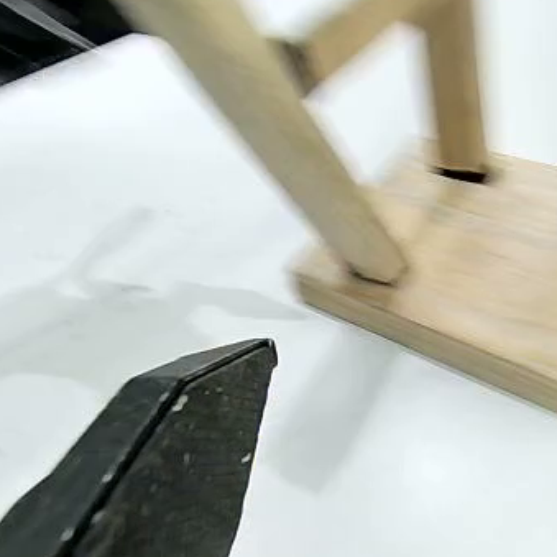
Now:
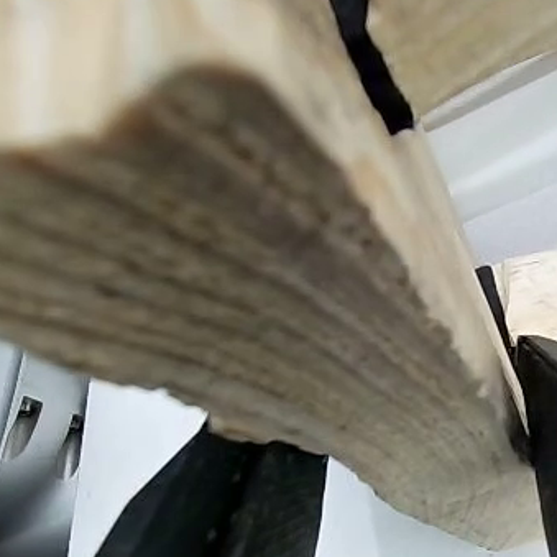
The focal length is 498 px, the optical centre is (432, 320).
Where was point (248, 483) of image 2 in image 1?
on the gripper
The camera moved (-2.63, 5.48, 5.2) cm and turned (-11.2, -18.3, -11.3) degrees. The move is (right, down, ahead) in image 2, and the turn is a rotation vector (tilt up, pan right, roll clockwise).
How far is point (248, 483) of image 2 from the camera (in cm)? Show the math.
Same point in image 1: it moves with the camera, so can't triangulate
Depth by eye ≈ 6.1 cm
